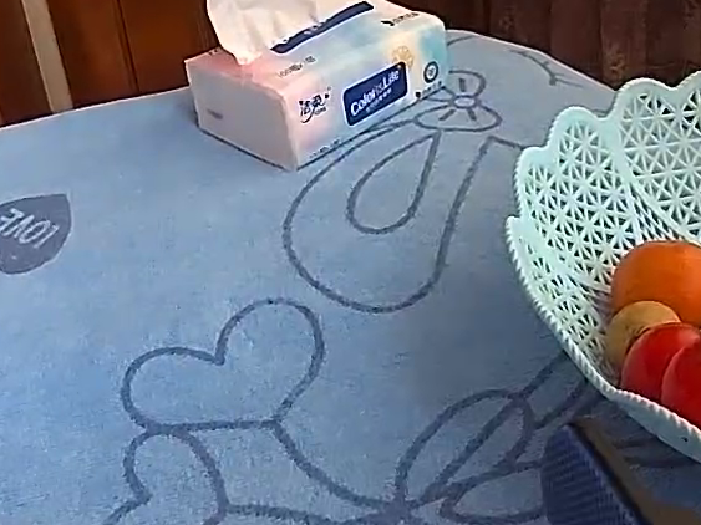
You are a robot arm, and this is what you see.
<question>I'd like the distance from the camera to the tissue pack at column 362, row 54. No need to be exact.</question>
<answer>405 millimetres.</answer>
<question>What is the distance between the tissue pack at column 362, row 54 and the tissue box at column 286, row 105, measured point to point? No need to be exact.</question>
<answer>58 millimetres.</answer>
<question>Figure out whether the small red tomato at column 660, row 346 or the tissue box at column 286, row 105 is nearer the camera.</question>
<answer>The small red tomato.</answer>
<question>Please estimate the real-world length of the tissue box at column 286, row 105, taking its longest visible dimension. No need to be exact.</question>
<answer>152 millimetres.</answer>
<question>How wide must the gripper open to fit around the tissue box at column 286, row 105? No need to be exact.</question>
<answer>63 millimetres.</answer>
